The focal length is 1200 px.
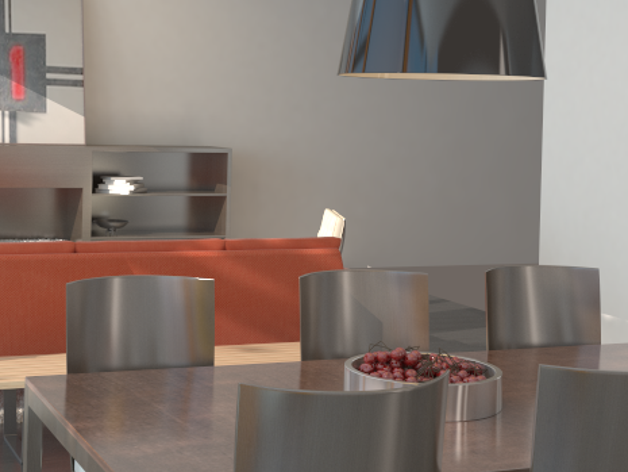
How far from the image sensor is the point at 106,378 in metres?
3.49

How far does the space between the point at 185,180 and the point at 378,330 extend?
6801 mm

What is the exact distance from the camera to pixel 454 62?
3011 millimetres

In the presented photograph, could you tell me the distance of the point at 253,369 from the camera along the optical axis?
3684 millimetres

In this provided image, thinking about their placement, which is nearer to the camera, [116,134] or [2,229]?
[2,229]

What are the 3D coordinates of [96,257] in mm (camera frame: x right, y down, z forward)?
(-1026, 103, 5625)

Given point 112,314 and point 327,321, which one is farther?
point 327,321

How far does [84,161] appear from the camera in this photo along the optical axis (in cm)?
978

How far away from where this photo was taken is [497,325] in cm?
429

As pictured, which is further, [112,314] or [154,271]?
[154,271]

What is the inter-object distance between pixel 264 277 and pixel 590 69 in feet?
9.78

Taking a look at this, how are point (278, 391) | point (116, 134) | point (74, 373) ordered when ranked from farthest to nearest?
point (116, 134) → point (74, 373) → point (278, 391)

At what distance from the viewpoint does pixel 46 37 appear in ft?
32.8

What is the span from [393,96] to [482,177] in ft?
4.29

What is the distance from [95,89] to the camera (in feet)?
34.2

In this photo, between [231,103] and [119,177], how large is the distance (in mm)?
1514

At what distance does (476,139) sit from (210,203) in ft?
9.88

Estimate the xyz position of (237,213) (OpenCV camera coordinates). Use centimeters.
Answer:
(-72, -21, 1115)

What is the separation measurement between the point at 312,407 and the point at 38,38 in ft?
27.0

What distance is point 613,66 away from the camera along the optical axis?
7.60 meters

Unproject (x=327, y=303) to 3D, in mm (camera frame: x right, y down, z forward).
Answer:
(42, 222, 4045)

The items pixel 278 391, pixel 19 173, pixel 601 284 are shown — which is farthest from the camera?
pixel 19 173

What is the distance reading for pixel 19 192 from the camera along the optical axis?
9.59 meters
